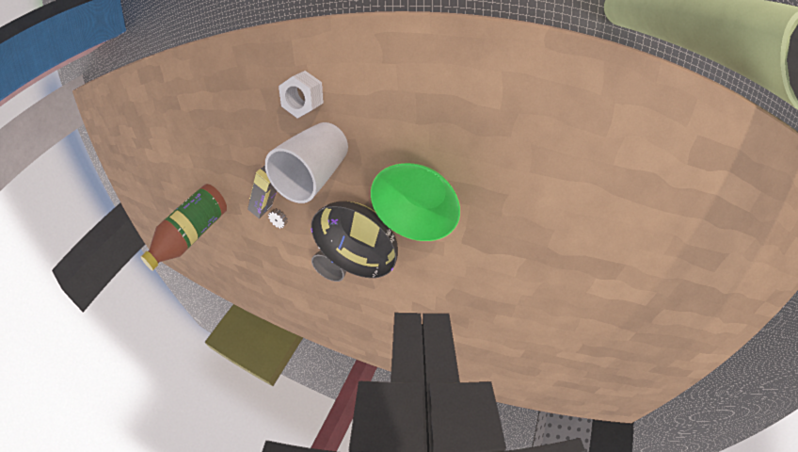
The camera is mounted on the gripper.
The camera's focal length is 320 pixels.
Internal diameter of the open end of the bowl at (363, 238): 10.9 cm
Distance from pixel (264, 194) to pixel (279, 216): 6.0 cm
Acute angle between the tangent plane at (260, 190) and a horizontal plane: 0°
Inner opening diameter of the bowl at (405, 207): 8.5 cm
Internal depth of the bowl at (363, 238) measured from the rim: 3.2 cm
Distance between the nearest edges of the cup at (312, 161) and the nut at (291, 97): 1.5 cm
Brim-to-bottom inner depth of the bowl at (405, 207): 2.8 cm
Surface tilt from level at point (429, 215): 50°
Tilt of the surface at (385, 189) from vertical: 36°
